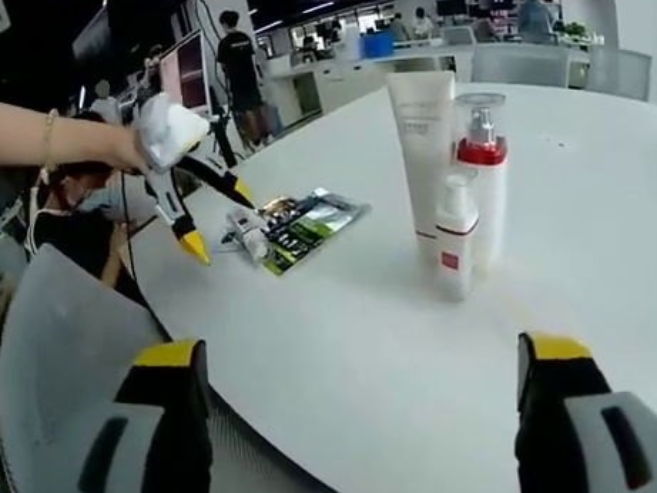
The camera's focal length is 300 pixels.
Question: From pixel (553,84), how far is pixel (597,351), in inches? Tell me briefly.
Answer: The segment joining pixel (553,84) and pixel (597,351) has a length of 42.7 in.

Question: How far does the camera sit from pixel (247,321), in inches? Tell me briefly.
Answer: The camera sees pixel (247,321) at a depth of 11.9 in.

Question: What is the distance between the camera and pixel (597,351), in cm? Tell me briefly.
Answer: The depth of pixel (597,351) is 15.4 cm.

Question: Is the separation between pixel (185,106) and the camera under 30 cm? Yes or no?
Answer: no

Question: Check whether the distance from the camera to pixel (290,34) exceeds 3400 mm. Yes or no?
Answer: yes

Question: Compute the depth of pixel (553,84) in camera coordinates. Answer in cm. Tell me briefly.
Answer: From the viewpoint of this photo, pixel (553,84) is 74.8 cm away.

